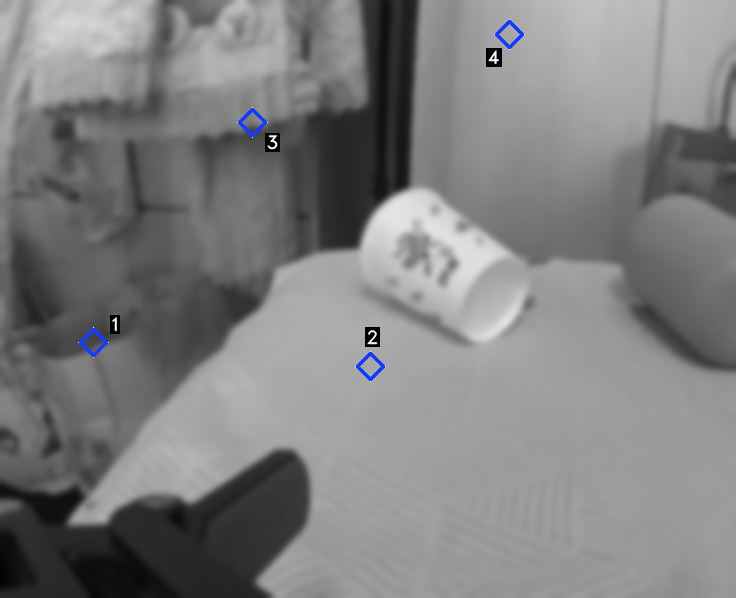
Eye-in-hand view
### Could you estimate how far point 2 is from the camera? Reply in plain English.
Depth: 13.7 inches.

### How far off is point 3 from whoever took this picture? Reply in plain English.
Approximately 27.6 inches.

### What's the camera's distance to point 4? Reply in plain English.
Close to 35.7 inches.

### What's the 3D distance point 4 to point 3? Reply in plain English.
About 16.3 inches apart.

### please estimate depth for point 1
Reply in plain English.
Roughly 40.5 inches.

